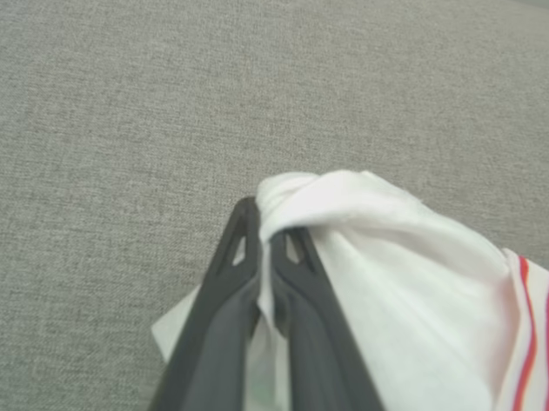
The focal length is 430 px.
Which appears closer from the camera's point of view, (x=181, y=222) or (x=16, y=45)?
(x=181, y=222)

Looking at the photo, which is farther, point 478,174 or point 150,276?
point 478,174

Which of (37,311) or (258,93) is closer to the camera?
(37,311)

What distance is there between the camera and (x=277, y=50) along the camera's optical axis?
9.15 inches

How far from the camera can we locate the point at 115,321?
14.0cm

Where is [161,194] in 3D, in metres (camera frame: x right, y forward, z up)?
(-0.045, 0.168, 0.005)

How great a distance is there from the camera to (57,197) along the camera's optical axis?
0.514 ft

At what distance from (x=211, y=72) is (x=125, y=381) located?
14.7 cm

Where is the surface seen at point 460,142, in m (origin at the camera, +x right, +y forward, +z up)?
(0.096, 0.224, 0.033)

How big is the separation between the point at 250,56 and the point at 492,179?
0.138 metres

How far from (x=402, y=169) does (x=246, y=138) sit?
0.075 metres

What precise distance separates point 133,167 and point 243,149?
4.8 cm

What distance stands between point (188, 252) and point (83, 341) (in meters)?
0.046

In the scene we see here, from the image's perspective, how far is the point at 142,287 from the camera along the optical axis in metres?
0.147

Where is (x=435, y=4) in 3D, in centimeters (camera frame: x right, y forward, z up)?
(12.2, 32.0, 15.3)

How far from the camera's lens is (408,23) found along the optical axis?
28.6 centimetres

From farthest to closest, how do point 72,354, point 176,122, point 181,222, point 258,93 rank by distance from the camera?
point 258,93 → point 176,122 → point 181,222 → point 72,354

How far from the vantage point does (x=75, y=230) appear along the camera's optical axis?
0.152 metres

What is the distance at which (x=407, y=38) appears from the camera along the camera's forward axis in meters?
0.272

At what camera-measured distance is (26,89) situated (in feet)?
0.590

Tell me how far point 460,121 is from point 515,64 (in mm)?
92

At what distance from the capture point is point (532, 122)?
24.8 cm

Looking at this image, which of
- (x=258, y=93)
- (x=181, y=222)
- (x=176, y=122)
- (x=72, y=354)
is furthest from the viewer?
(x=258, y=93)
